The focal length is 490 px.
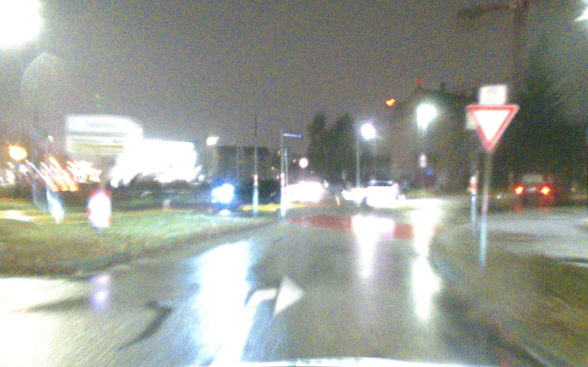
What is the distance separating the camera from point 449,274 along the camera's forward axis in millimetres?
7958

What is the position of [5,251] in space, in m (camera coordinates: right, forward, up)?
(-5.89, 9.91, -1.36)

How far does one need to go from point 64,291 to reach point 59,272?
4.60ft

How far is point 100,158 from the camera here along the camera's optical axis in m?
12.6

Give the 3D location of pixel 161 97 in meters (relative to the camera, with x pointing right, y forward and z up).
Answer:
(-3.53, 12.77, 2.04)

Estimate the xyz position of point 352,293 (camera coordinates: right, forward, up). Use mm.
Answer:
(761, 6956, -1522)

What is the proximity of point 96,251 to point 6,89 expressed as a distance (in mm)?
11494

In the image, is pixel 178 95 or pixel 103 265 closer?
pixel 103 265

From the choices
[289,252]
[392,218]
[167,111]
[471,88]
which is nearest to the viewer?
[471,88]

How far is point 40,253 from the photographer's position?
920 cm

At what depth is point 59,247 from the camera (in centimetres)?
981

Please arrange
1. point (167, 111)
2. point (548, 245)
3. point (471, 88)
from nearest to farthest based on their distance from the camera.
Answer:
point (471, 88), point (548, 245), point (167, 111)

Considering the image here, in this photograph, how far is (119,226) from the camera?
14.6 m

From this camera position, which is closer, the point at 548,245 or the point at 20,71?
the point at 548,245

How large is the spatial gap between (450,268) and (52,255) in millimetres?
7103

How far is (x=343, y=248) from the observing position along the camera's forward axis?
36.7 feet

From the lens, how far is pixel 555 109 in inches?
328

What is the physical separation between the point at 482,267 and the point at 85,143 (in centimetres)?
979

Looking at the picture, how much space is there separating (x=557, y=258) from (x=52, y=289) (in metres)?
8.47

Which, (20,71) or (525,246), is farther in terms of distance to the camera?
(20,71)

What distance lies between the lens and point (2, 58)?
57.9ft

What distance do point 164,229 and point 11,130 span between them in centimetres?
875

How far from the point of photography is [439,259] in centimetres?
973
